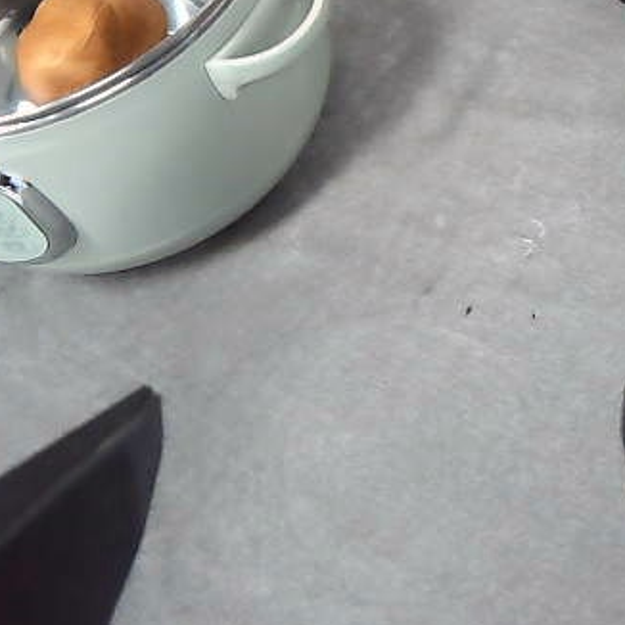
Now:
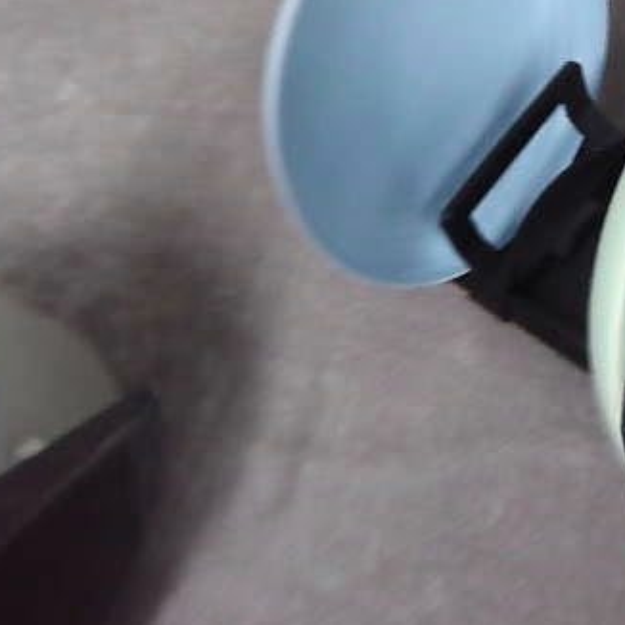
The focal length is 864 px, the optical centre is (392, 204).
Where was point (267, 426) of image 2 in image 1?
[440, 80]
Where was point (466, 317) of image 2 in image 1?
out of view
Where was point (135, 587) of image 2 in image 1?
[302, 169]
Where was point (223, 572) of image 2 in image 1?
[383, 171]
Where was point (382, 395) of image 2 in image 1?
[550, 75]
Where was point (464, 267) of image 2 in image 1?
out of view
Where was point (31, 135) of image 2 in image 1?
out of view
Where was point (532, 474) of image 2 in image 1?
out of view
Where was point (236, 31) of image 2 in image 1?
out of view
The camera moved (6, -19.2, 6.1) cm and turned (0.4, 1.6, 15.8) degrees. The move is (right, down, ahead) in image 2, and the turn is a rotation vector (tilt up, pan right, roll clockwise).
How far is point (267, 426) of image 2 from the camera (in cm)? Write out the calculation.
Match in image 1: (440, 80)
Lens distortion: small
Corrected for the turn = (440, 80) rotated by (-0.4, -1.6, -15.8) degrees = (381, 81)
Disparity in y = 81 − 426 = -345 px
Pixels from centre = 81 − 204 = -123 px
Depth = (focal length × move down − pixels from centre × move ahead) / disparity = (864 × (-19.2) − (-123) × 6.1) / (-345) = (-16588.8 − (-750.3)) / (-345) = -15838.5 / (-345) = 45.9 cm
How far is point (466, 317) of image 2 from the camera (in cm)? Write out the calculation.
Match in image 1: out of view, so can't triangulate
Estimated depth ≈ 45.8 cm
